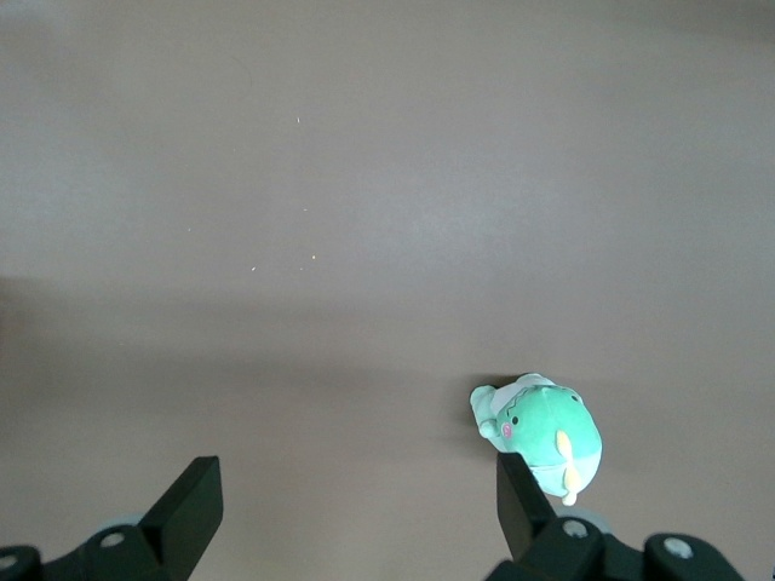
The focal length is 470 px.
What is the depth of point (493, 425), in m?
0.543
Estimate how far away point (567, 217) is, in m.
0.626
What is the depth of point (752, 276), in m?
0.638
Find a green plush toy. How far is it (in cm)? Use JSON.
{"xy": [537, 418], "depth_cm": 47.5}
